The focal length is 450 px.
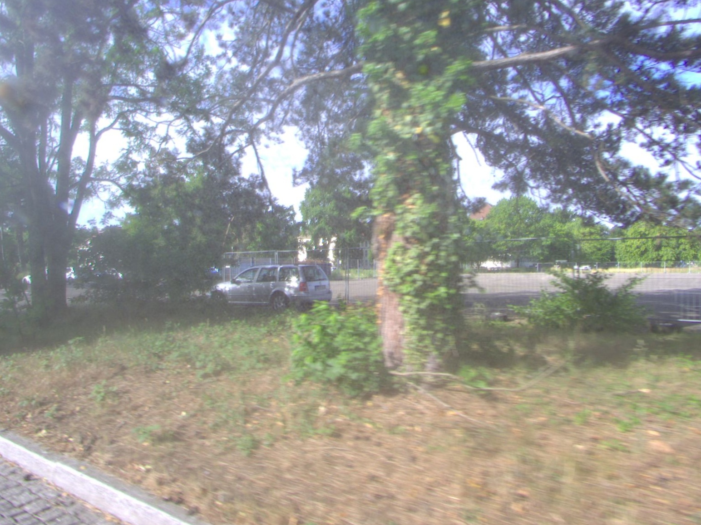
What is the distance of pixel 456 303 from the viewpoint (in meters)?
4.05

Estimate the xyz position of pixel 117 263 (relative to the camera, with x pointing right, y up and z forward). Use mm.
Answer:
(-5399, -16, 10253)

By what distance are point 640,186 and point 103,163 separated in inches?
537

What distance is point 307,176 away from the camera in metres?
13.1

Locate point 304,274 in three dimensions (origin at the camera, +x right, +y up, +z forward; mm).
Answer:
(-1338, -358, 13062)

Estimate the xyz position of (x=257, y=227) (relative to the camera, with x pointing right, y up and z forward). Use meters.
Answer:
(-2.58, 0.93, 12.25)

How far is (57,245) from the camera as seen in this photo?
10546 mm

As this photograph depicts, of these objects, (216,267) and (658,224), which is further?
(216,267)

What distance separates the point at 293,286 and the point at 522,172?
23.1 ft

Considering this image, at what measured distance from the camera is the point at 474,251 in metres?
4.01

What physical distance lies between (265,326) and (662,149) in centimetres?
903

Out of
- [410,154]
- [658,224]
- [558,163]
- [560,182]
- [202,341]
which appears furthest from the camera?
[560,182]

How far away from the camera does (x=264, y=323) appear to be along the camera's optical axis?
9.11 metres

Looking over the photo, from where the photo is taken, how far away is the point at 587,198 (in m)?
12.5

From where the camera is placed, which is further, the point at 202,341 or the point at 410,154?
the point at 202,341

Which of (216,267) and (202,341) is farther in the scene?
(216,267)

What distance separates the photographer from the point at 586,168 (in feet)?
38.0

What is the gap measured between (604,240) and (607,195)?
106cm

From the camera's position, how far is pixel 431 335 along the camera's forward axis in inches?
152

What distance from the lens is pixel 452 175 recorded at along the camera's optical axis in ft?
13.0

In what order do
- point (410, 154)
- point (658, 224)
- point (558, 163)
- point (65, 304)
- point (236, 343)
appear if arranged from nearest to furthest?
1. point (410, 154)
2. point (236, 343)
3. point (658, 224)
4. point (65, 304)
5. point (558, 163)

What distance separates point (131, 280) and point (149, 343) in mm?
4840

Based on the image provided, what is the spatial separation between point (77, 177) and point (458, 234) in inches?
460
